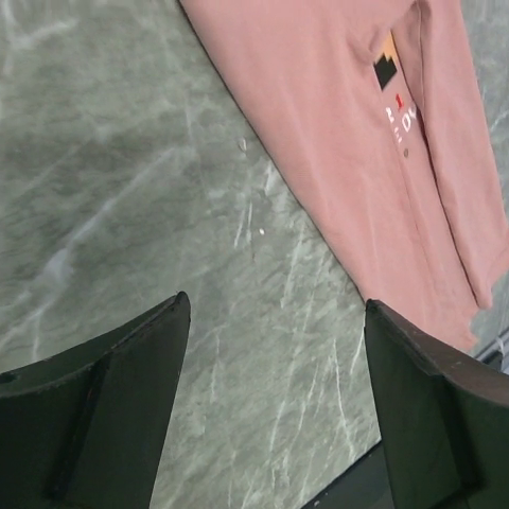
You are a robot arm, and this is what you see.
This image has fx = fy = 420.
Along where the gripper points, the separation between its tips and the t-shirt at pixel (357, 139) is 183 mm.
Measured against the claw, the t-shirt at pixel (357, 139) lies right.
